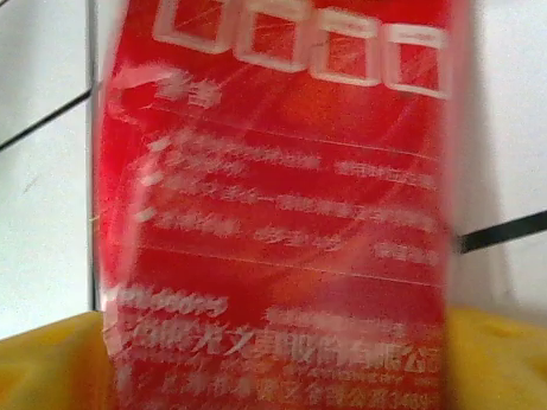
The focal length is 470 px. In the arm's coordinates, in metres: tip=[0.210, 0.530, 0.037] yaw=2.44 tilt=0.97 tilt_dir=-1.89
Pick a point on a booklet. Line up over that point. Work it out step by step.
Booklet: at (288, 206)
Where the gripper would land: (274, 336)
Offset right in the image ≈ 0.011 m
Offset up in the image ≈ 0.021 m
Image right, in the arm's axes = (cos(yaw), sin(yaw)) = (cos(2.44), sin(2.44)) = (-0.764, 0.645)
Image up, in the arm's axes = (-sin(yaw), cos(yaw)) = (-0.645, -0.764)
Move = offset right × image right + offset up × image up = 0.011 × (-0.764, 0.645) + 0.021 × (-0.645, -0.764) = (-0.022, -0.009) m
New position = tip + move = (0.210, 0.530) + (-0.022, -0.009) = (0.188, 0.521) m
Distance to move = √((-0.022)² + (-0.009)²) = 0.024 m
Lined up to begin with (within 0.02 m)? 0.024 ≥ 0.02, so no
